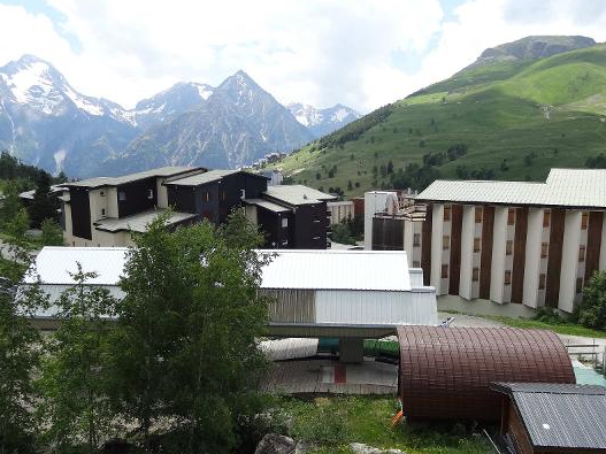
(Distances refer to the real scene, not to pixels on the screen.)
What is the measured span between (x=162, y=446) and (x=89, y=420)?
3.07 meters

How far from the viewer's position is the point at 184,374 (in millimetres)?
17950

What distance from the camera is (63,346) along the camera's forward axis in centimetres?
1710

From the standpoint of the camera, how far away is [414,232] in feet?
192

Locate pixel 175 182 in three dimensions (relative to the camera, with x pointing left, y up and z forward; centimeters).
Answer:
(1649, 577, 6675)

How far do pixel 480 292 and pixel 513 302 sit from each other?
3.33 meters

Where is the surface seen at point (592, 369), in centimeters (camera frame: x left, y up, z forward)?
(-1704, -839, 3040)

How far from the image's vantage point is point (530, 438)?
659 inches

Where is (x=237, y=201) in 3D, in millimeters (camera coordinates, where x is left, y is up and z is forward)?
(8939, 3431, 70445)

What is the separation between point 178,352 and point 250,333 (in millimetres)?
2657

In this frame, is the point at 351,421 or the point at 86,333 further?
the point at 351,421

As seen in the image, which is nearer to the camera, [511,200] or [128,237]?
[511,200]

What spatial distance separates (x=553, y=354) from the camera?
2294cm

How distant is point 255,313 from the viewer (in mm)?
19633

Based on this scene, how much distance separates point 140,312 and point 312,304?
13.6 metres

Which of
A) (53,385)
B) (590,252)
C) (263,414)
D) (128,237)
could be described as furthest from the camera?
(128,237)

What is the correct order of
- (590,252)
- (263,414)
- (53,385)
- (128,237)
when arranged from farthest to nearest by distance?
(128,237), (590,252), (263,414), (53,385)

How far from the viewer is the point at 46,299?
1801cm

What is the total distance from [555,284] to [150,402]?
44.3 m

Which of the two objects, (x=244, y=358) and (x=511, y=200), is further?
(x=511, y=200)

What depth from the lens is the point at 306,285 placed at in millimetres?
30998

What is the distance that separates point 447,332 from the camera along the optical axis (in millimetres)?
24724

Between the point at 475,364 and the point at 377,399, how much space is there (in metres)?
6.16
